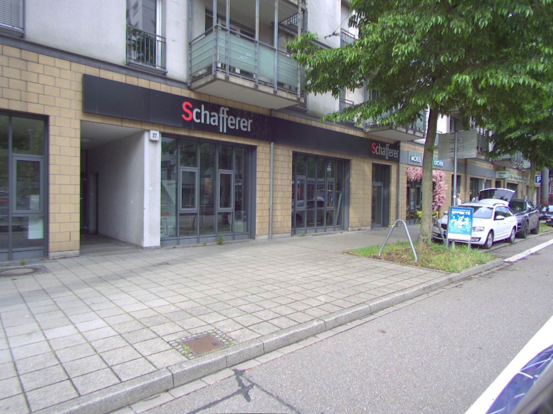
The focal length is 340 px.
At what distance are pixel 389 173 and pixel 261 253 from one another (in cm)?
1096

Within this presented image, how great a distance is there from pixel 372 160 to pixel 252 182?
272 inches

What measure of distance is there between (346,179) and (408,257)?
22.5 ft

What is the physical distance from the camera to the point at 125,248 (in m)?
8.54

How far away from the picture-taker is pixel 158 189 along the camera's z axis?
28.8 feet

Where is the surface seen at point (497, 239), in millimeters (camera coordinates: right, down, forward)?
(7514, 1074, 12301)

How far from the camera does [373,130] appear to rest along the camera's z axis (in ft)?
50.0

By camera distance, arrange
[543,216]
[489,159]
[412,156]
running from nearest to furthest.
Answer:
[412,156] < [543,216] < [489,159]

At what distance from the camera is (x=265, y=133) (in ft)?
36.2

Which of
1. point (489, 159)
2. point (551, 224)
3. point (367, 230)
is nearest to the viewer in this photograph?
point (367, 230)

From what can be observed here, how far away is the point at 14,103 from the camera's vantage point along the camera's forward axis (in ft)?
21.2

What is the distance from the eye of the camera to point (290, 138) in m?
11.8

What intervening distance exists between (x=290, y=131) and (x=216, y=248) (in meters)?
4.99

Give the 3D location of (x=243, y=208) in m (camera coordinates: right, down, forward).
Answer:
(-1.14, 0.04, 11.61)

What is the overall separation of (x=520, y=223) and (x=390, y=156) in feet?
19.2

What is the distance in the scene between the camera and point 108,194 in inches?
412

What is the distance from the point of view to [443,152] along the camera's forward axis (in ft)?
34.2

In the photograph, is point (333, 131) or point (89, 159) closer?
point (89, 159)

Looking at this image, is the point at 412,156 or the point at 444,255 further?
the point at 412,156

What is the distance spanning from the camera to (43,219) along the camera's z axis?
7.28m

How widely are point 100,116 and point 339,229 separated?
10.3 metres

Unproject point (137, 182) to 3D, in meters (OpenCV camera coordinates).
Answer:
(-3.69, -0.62, 8.85)

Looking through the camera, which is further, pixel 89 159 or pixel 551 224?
pixel 551 224
